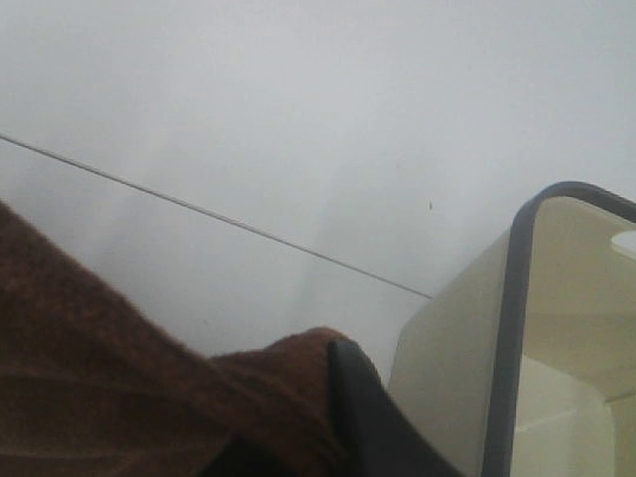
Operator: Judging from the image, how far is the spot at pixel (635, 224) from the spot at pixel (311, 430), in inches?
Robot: 13.7
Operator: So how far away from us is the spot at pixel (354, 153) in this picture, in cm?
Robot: 58.5
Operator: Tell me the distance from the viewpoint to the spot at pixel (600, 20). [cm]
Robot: 80.0
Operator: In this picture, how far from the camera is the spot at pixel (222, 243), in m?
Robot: 0.504
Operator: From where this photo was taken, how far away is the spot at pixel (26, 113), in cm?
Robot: 49.8
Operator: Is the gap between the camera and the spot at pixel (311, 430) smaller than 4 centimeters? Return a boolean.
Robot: False
